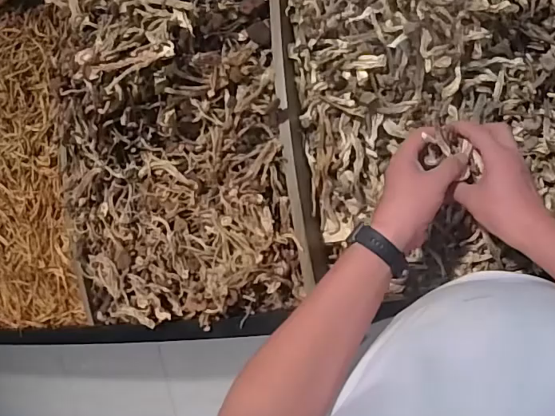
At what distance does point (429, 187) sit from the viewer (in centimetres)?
48.2

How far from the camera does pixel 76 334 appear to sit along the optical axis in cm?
85.3

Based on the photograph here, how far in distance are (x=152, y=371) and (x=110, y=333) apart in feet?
3.92

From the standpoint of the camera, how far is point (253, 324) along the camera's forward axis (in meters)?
0.69

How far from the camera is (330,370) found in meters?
0.43

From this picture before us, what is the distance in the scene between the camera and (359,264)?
17.78 inches

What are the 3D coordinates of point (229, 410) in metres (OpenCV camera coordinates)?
(-0.050, 0.173, 0.405)

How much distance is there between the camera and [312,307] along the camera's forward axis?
452 millimetres

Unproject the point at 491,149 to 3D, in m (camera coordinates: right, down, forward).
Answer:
(0.218, -0.063, 0.469)

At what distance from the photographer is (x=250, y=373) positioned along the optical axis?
0.42 m

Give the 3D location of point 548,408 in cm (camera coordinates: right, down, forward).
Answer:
(15.9, 12.5, 24.8)

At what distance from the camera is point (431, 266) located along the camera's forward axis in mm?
633

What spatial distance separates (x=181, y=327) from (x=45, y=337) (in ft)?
1.26

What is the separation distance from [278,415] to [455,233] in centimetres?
34.0

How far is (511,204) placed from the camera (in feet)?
1.44
